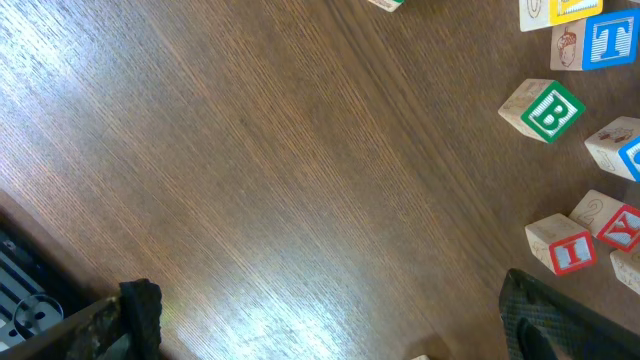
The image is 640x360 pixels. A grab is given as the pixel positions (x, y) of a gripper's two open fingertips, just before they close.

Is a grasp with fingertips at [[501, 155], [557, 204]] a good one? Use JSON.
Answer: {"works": false, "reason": "misses"}

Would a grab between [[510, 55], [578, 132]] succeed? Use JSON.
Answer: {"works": true}

